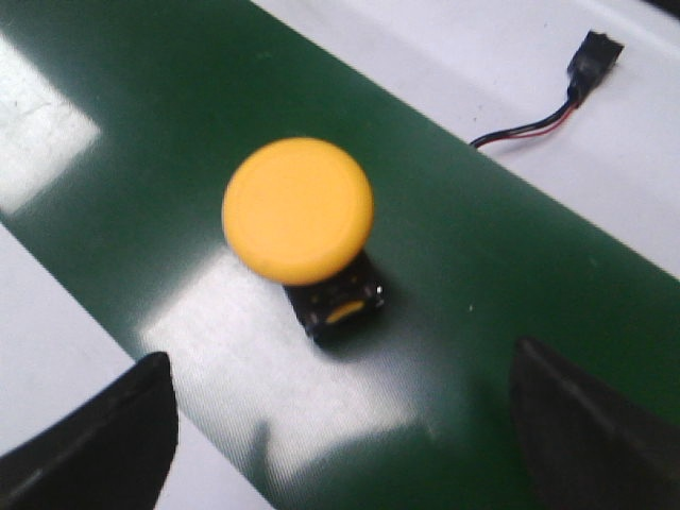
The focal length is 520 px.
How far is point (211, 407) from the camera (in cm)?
18.5
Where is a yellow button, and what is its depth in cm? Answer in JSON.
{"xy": [299, 199], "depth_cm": 9.6}
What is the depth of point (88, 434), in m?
0.082
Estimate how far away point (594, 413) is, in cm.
8.3
